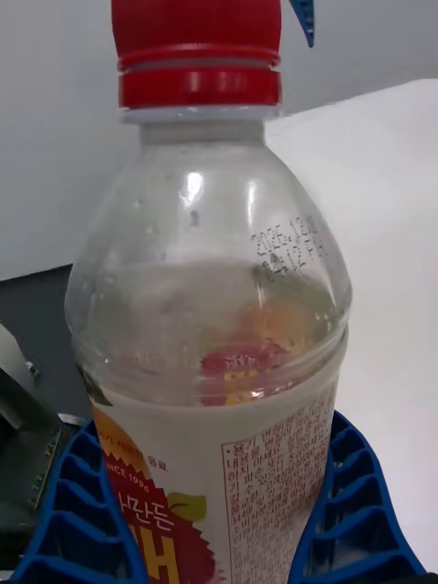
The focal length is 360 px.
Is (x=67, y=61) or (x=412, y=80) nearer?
(x=67, y=61)

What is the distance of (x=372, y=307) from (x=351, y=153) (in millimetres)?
396

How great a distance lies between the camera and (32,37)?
58.4 centimetres

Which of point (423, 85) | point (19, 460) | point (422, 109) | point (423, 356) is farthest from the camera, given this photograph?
point (423, 85)

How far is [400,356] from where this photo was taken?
30.2 centimetres

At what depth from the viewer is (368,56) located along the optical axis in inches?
32.86

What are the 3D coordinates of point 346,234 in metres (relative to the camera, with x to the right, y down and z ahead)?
(0.166, -0.077, 0.453)

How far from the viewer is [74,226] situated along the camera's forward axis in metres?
0.792

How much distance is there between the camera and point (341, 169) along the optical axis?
593mm

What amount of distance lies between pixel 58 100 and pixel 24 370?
52.4cm

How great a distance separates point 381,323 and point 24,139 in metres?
0.697

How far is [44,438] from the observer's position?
0.398m

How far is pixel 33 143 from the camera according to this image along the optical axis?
2.228 ft

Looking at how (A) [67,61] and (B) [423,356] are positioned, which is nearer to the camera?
(B) [423,356]

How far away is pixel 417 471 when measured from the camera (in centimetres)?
23.3

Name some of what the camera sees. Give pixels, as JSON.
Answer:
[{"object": "bottle", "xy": [209, 301]}]

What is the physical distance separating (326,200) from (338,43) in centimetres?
53.7

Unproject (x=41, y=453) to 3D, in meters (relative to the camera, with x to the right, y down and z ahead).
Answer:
(-0.188, 0.172, 0.384)
